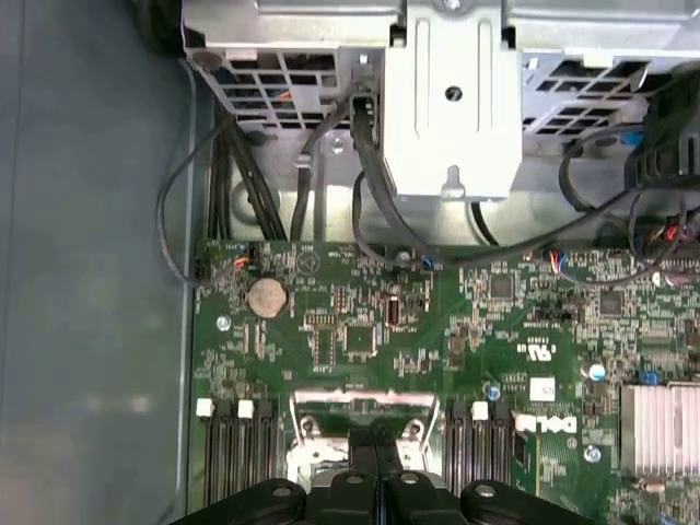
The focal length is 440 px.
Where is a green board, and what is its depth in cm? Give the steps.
Pixel: (353, 323)
Edge pixels: (191, 374), (620, 388)
Apparent size = sqrt((620 - 191)^2 + (388 - 374)^2) = 429 px
True size ≈ 22.6 cm
Distance = focal length * true size / apparent size = 440 * 22.6 / 429 = 23.2 cm
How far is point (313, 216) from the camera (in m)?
0.25
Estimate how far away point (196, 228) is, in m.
0.23
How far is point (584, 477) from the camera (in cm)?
22.4
